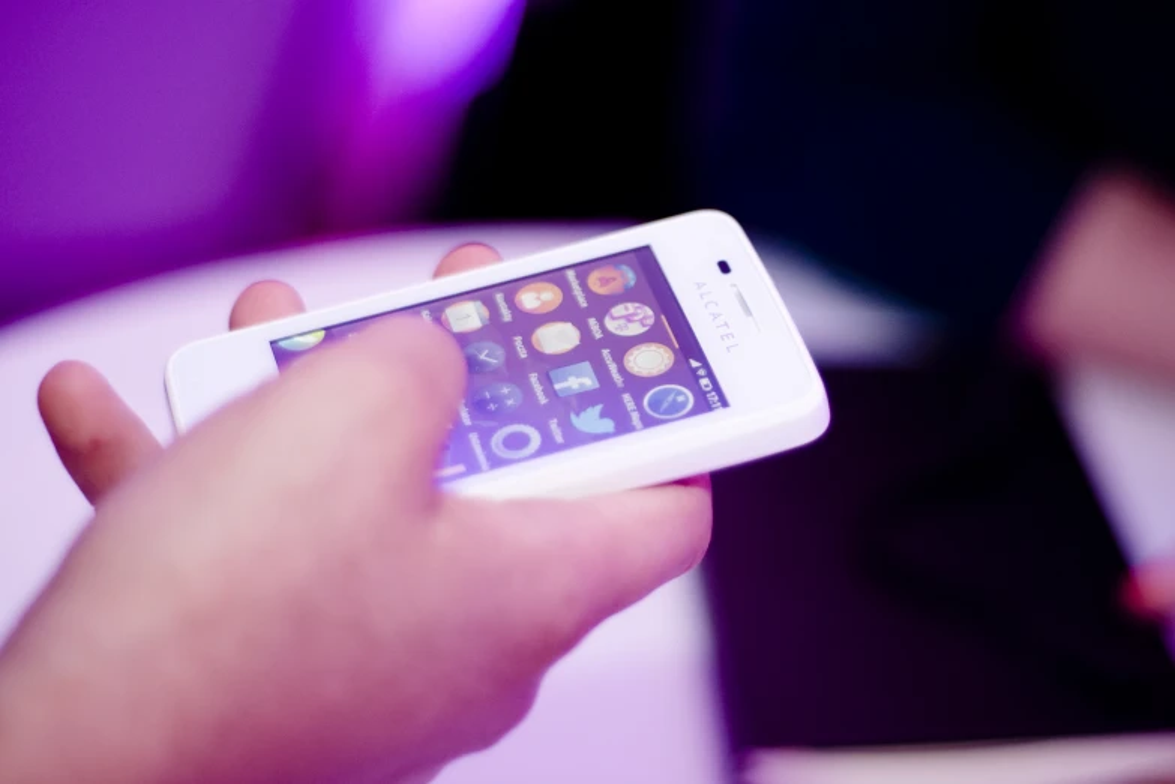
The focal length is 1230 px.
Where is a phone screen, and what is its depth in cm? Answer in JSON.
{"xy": [560, 361], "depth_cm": 20.0}
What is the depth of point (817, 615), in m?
0.220
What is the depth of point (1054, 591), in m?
0.231
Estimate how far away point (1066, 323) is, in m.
0.257
